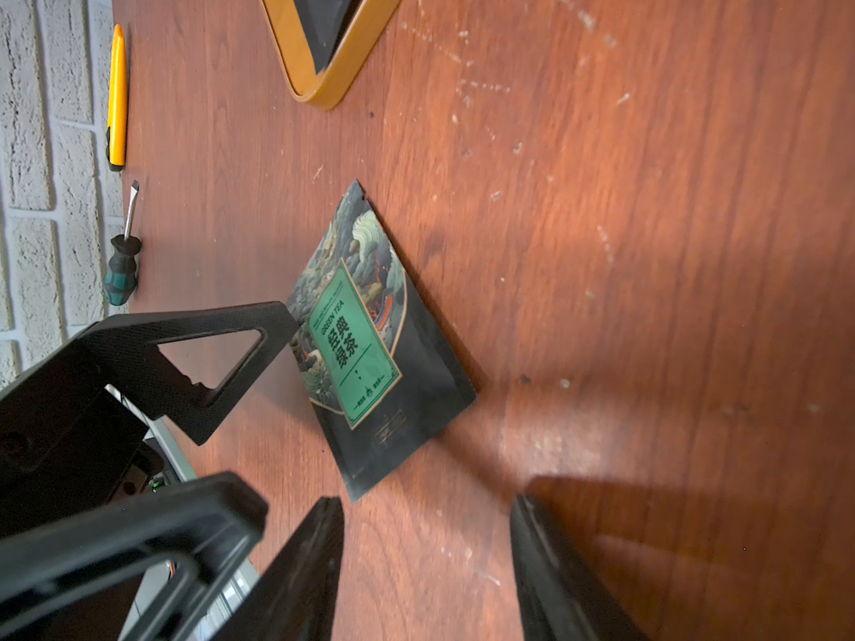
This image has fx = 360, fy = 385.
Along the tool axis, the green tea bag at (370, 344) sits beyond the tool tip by 5.1cm.
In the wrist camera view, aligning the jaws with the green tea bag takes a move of 2.2cm left and 1.9cm up.
